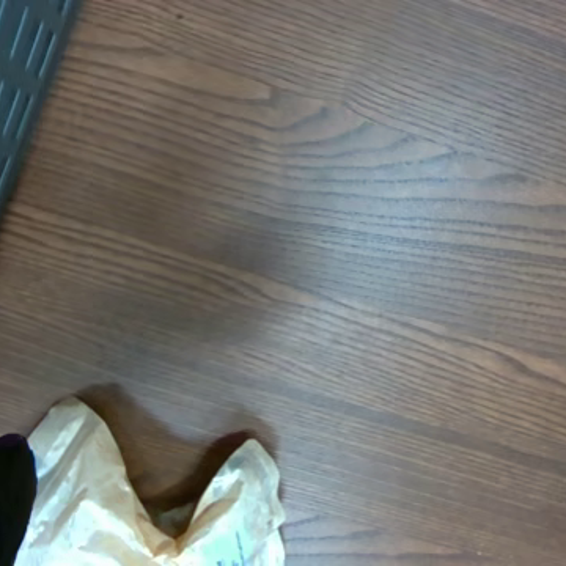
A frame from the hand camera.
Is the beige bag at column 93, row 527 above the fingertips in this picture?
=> No.
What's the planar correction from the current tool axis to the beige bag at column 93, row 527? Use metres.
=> Left: 0.125 m, then down: 0.198 m.
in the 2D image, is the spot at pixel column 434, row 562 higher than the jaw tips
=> No.
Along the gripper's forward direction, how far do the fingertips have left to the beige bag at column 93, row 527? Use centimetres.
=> 14.2 cm.
